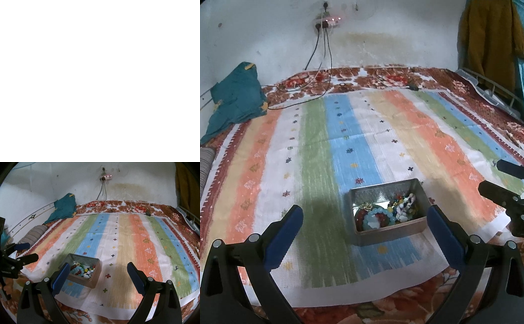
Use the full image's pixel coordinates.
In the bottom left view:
Tell me if the spot at (76,224) is farther away than the tin @ (92,284). (Y/N) Answer: Y
Tell me how far into the scene the spot at (53,191) sits, measured from the camera. Use mm. No need to be exact. Answer: Its depth is about 981mm.
Identify the one closer to the camera: the spot at (116,228) or the spot at (81,296). Answer: The spot at (81,296), by the look of it.
The spot at (137,287) or the spot at (88,228): which one is farther away from the camera? Answer: The spot at (88,228), I'd say.
How far into the scene is the spot at (52,208), counting from the camera (mm)? No need to be exact. Answer: It's 1035mm away.
How far is the tin @ (92,284) away from the spot at (52,208) (mm)? No need to be exact. Answer: My estimate is 1353mm.
Compute the norm of the vector from the spot at (76,224) to the spot at (137,287). Use mm. No need to be exact. Answer: Best guess: 684mm.
Distance of the spot at (81,296) relative to the spot at (116,228) (mm)? No need to be exact. Answer: Somewhere around 454mm.
